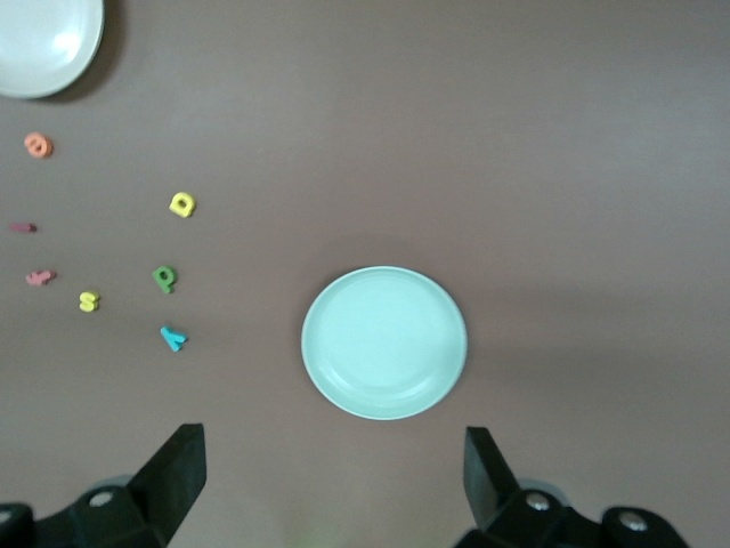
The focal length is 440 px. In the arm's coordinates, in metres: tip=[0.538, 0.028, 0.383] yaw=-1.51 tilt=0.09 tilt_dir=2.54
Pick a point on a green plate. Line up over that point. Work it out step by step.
Green plate: at (384, 343)
Where the gripper would land: (372, 268)
Error right in the picture ≈ 0.013 m
Error up in the picture ≈ -0.099 m
Picture right, in the arm's axes = (cos(yaw), sin(yaw)) = (cos(-1.51), sin(-1.51)) = (0.061, -0.998)
Picture up, in the arm's axes = (-sin(yaw), cos(yaw)) = (0.998, 0.061)
Move = error right · picture right + error up · picture up = 0.013 · (0.061, -0.998) + (-0.099) · (0.998, 0.061) = (-0.098, -0.019) m
Goal = tip + move = (0.538, 0.028) + (-0.098, -0.019) = (0.440, 0.009) m
Distance to move = √((-0.098)² + (-0.019)²) = 0.100 m
Already lined up (within 0.02 m)? 0.100 ≥ 0.02, so no
